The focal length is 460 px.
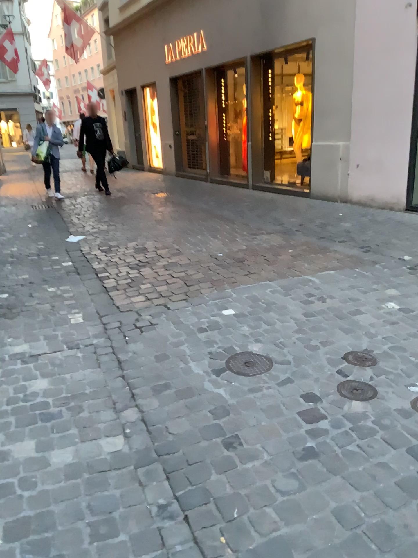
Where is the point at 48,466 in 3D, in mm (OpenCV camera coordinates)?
(-625, 754, 1808)

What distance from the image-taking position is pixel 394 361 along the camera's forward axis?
2408 mm

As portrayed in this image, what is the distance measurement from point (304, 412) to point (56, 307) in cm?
212

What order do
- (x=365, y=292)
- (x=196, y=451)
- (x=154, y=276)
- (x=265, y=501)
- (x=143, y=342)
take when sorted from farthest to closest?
(x=154, y=276) > (x=365, y=292) > (x=143, y=342) > (x=196, y=451) > (x=265, y=501)

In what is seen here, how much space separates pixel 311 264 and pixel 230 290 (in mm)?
931

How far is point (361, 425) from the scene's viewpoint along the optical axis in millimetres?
1932

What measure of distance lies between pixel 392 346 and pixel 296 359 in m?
0.55

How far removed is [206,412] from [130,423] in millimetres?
344

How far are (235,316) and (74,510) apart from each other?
1719mm

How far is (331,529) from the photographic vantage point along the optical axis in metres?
1.48

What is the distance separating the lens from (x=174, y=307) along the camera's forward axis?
3332 millimetres

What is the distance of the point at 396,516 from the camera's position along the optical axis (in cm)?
151

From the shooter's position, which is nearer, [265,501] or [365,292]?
[265,501]

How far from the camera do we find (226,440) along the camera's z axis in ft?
6.27

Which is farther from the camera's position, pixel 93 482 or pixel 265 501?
pixel 93 482

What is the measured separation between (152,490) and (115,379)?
0.84 meters

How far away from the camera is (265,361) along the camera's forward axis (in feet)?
8.22

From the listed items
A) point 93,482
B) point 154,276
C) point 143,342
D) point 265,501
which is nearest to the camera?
point 265,501

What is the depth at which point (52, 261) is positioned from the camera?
4695mm

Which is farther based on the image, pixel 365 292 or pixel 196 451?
pixel 365 292

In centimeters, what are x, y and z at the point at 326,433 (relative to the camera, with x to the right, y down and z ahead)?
(48, 66, 190)

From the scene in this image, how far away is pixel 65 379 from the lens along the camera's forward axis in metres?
2.43

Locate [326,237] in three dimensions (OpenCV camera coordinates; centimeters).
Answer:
(127, -38, 497)
